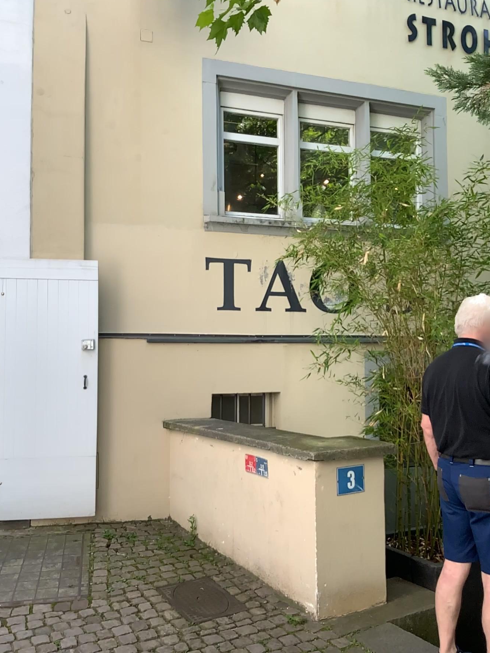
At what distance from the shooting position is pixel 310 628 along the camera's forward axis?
125 inches

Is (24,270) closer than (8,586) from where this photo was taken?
No

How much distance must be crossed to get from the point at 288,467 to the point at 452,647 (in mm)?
1261

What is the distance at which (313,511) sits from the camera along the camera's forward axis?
3.35 meters

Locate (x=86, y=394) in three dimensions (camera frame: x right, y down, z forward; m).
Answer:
(-1.27, 0.55, 4.76)

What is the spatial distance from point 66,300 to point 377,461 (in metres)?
2.74

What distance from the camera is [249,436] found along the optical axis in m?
4.10

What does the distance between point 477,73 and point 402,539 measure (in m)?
3.17

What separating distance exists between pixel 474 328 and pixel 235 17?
2353 mm

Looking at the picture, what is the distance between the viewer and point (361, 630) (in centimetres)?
316

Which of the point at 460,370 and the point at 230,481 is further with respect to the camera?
the point at 230,481

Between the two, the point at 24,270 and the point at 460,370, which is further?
the point at 24,270

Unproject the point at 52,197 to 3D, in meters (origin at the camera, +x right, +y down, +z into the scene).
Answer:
(-1.61, -1.08, 5.00)

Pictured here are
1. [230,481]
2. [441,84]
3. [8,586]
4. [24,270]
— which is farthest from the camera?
[24,270]

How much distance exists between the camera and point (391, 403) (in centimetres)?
434

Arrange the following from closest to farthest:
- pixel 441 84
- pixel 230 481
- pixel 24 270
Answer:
pixel 441 84, pixel 230 481, pixel 24 270

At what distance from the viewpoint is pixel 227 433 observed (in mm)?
4342

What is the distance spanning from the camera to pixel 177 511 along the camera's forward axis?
495 centimetres

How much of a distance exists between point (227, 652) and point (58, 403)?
250cm

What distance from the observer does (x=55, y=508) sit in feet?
15.4

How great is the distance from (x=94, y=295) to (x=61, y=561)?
6.64 ft

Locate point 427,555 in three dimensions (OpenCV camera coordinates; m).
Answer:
(1.28, 1.61, 4.14)

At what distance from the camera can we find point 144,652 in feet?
9.60
